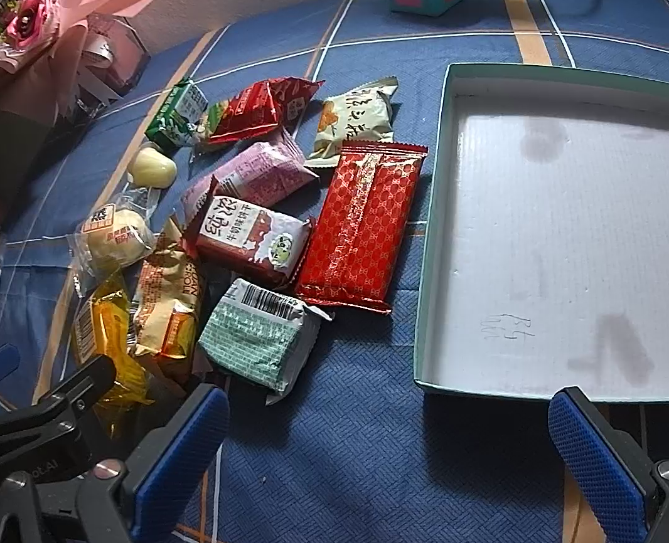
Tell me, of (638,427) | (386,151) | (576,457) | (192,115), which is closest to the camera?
(576,457)

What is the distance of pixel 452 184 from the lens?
0.772 ft

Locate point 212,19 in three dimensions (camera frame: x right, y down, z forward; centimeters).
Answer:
(-20.4, -39.0, 48.8)

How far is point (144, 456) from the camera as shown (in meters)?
0.073

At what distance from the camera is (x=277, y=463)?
0.193 metres

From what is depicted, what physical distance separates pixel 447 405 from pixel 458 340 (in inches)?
1.38

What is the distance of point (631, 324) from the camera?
0.527ft

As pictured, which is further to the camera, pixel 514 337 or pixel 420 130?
pixel 420 130

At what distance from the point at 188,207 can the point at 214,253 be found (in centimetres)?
6.3

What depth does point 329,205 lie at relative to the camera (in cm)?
24.2

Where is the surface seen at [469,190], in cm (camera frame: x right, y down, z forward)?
(8.4, -5.1, 22.9)

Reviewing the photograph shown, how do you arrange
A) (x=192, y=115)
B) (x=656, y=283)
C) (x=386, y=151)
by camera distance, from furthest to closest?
(x=192, y=115) > (x=386, y=151) > (x=656, y=283)

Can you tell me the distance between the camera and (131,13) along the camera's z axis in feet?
1.188

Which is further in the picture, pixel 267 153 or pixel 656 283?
pixel 267 153

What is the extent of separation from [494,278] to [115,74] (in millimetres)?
610

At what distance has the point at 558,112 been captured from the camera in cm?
23.3

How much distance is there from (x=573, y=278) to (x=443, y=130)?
0.124m

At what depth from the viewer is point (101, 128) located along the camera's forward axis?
1.576 feet

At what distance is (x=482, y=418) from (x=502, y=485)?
0.120 feet

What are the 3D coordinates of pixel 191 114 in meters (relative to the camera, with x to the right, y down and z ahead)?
(-0.153, -0.161, 0.358)

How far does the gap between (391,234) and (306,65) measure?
241 millimetres

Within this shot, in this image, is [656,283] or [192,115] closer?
[656,283]

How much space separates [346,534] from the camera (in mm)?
164
